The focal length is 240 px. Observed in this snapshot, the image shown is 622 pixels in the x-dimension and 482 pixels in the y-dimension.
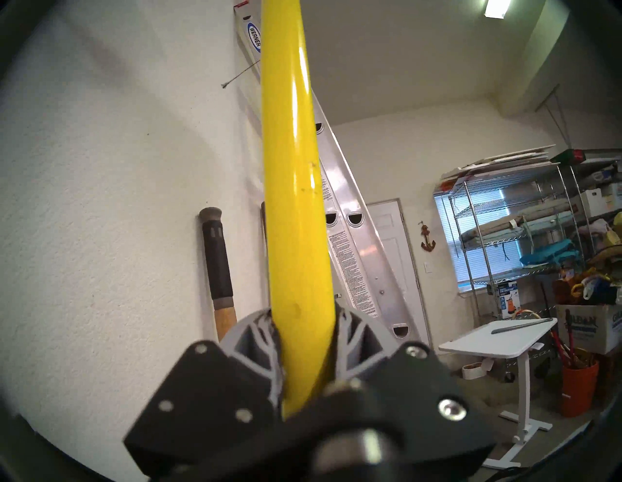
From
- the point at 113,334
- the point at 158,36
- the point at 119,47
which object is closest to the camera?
the point at 113,334

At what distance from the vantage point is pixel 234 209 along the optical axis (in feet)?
1.95

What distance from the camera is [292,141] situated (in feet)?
0.36

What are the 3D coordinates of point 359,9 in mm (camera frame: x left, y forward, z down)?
(-436, 1689, -1995)

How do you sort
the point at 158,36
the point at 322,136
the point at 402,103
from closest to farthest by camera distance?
the point at 158,36, the point at 322,136, the point at 402,103

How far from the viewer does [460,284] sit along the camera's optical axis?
2.68 m

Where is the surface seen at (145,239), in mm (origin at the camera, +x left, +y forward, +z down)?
(220, 296, 1)

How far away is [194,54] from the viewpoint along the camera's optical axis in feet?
1.59

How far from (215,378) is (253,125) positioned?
3.199 feet

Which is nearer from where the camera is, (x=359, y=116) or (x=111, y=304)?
(x=111, y=304)

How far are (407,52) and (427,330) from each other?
122.18 inches

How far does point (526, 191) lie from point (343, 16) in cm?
288.1

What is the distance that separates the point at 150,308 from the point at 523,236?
3092 millimetres

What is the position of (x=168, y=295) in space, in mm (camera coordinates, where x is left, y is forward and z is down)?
(202, 320, 80)

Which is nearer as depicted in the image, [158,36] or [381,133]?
[158,36]

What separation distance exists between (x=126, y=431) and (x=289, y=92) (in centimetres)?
35.2

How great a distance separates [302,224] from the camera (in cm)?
10.4

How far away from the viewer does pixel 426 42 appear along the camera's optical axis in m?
2.03

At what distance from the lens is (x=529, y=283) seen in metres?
2.39

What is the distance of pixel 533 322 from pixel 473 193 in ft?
5.91

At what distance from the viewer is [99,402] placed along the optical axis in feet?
0.58

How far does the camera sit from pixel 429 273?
108.75 inches

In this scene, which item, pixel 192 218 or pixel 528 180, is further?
pixel 528 180
